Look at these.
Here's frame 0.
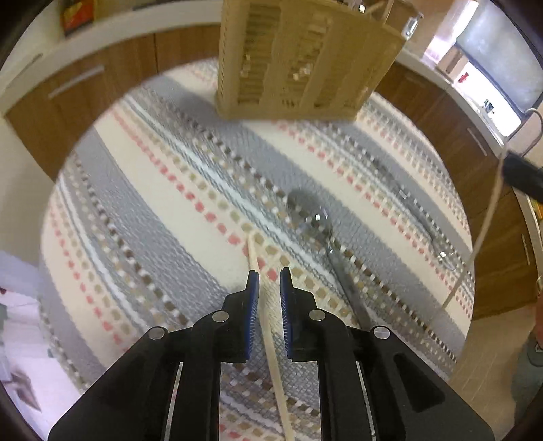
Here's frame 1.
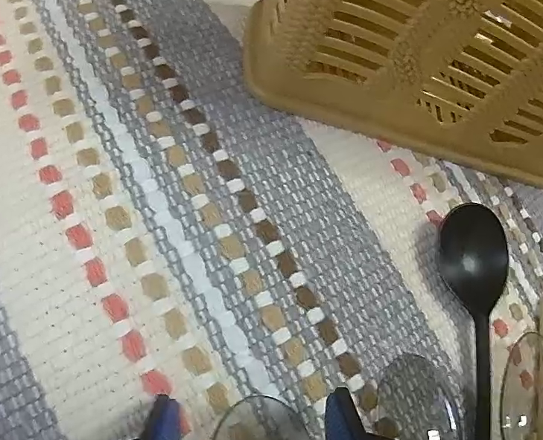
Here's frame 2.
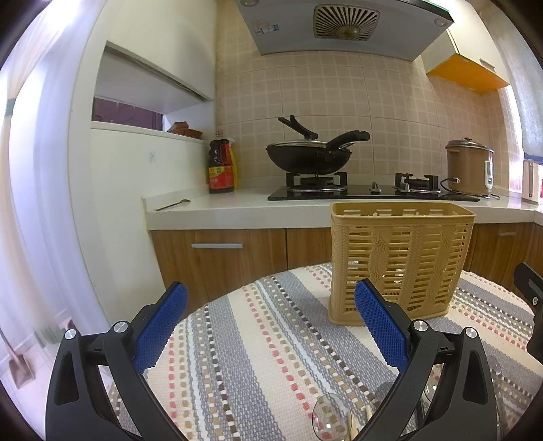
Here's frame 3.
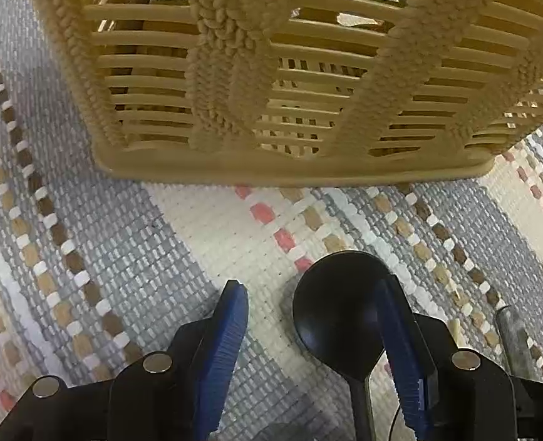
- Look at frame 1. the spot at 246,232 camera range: 15.4 cm
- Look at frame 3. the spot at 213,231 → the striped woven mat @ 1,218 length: 8.3 cm
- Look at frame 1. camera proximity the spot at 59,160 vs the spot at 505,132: The spot at 59,160
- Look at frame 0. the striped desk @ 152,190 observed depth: 15.4 cm
